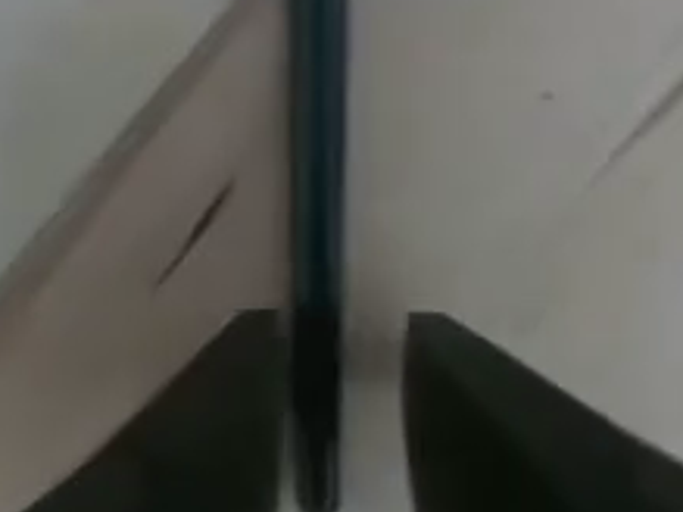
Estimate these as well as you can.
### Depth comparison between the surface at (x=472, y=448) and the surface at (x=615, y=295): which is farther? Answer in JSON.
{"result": "surface at (x=615, y=295)"}

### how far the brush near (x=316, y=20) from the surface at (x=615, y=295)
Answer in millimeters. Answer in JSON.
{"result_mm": 45}

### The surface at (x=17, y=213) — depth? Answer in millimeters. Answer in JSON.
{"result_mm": 96}

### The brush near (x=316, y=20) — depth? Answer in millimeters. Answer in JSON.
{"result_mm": 95}

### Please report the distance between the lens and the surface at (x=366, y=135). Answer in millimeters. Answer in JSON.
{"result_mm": 101}

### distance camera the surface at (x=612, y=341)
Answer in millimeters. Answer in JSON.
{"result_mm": 113}

